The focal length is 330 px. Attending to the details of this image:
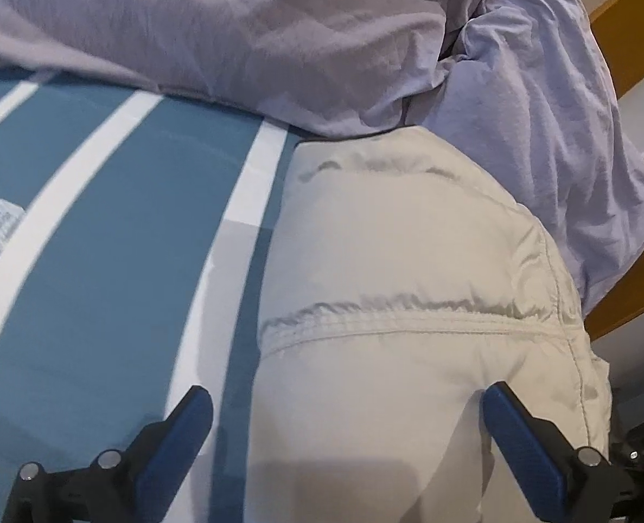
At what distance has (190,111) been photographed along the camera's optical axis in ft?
0.90

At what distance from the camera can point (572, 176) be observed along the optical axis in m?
0.33

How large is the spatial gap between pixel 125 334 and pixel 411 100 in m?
0.36

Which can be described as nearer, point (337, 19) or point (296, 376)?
point (296, 376)

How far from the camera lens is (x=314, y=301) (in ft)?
0.40

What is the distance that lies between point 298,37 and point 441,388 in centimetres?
29.3

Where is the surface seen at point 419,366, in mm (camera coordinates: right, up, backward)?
(33, -35, -106)

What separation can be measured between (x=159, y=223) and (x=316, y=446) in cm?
16.9

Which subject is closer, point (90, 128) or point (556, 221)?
point (90, 128)

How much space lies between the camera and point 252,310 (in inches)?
7.73

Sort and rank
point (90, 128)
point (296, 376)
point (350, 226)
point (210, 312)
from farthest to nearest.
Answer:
point (90, 128) > point (210, 312) > point (350, 226) > point (296, 376)

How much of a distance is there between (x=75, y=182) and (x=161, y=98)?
0.443 feet

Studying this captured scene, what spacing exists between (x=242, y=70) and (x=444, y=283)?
26.4 centimetres

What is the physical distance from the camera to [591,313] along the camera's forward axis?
3.933 feet

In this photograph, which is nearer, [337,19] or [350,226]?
[350,226]

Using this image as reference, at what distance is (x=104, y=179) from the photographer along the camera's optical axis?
0.629 feet

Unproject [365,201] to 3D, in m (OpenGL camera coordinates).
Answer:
(0.019, 0.027, -0.148)

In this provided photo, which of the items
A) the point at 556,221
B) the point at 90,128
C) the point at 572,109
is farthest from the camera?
the point at 556,221

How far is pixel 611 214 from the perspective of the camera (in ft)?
1.27

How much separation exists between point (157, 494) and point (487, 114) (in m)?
0.40

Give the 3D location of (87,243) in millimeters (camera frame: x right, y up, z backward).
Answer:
(-140, 15, -163)

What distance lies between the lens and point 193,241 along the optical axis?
20.4 cm

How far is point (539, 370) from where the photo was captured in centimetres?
11.3
